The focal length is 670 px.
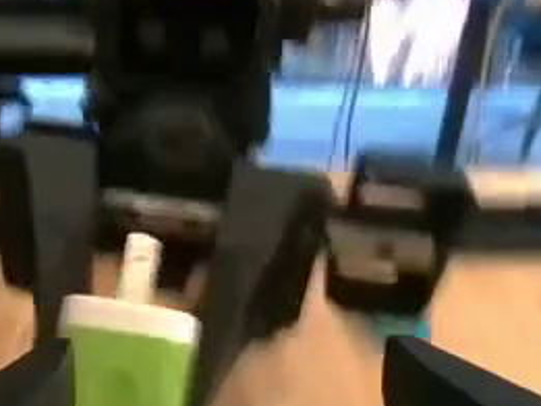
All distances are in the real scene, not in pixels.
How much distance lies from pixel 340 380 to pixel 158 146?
0.292 metres

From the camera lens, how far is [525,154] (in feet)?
10.357

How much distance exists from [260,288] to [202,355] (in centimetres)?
2.9

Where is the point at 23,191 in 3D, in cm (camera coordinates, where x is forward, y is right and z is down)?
(17.4, -6.6, -0.3)

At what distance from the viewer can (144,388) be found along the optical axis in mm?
126

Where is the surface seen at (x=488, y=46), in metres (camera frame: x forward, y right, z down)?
(2.495, 0.740, -0.538)

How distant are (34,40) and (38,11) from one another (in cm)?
11.2

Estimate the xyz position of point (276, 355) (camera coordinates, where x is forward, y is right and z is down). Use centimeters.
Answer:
(45.8, 0.3, 10.4)

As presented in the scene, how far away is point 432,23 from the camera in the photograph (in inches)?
128.48

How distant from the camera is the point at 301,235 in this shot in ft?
0.625

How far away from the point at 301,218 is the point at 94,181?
0.058 metres

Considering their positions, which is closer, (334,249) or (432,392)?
(432,392)

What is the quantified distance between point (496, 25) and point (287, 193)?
8.255 ft

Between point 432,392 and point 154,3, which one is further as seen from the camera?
point 154,3

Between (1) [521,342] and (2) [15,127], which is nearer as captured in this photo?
(2) [15,127]

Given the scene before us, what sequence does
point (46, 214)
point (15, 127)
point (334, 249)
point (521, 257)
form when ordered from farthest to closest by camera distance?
point (521, 257), point (334, 249), point (15, 127), point (46, 214)

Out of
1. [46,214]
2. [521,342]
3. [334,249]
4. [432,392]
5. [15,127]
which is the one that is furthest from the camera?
[521,342]

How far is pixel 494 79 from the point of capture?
2856 mm

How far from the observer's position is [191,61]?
0.199 m

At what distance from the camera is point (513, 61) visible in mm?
2801

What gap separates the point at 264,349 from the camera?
0.462 m

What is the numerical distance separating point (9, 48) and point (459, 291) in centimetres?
67.2

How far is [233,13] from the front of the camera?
7.55 inches
